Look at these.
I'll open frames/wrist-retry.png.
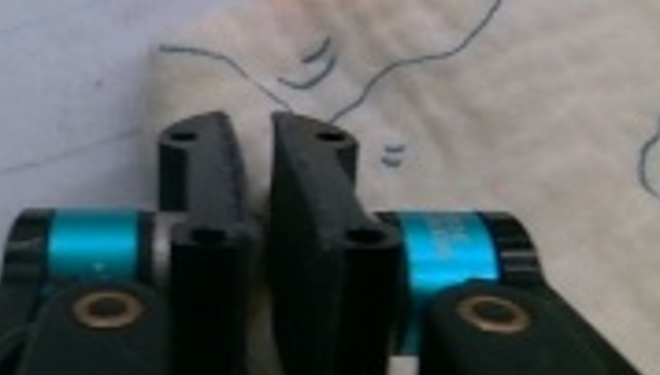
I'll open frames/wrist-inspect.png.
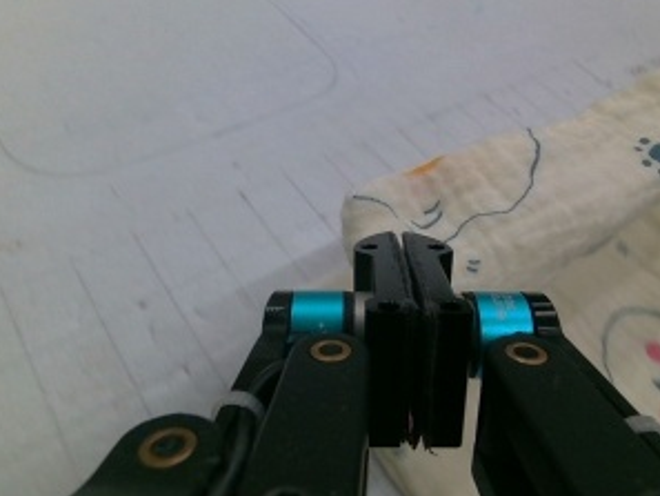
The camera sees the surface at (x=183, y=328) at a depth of 14.5 centimeters.
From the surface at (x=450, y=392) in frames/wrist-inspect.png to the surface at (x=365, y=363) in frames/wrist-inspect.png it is 1.9 centimeters.
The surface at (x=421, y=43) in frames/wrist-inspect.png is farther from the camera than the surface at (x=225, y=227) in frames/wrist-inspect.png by 9.5 centimeters.
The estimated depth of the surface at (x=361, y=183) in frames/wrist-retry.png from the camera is 10.8 centimeters.
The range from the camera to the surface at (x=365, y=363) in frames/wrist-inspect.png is 6.9 centimeters.
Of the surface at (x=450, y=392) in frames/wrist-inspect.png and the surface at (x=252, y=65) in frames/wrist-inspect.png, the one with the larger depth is the surface at (x=252, y=65) in frames/wrist-inspect.png.
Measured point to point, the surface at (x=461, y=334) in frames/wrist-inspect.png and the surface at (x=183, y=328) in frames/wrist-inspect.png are 9.3 centimeters apart.
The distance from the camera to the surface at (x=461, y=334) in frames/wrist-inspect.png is 7.8 centimeters.
